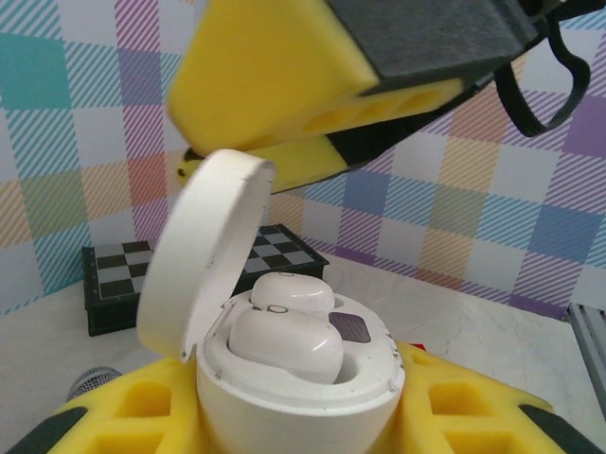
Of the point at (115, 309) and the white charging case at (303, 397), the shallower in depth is the white charging case at (303, 397).
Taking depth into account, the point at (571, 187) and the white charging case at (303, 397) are 71.4 centimeters apart.
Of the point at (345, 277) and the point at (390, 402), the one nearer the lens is the point at (390, 402).
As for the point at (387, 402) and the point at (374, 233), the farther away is the point at (374, 233).
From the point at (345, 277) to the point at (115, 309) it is 37.0 centimeters.
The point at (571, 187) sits 60.2 centimeters from the camera.
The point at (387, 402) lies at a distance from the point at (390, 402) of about 0.1 centimeters.
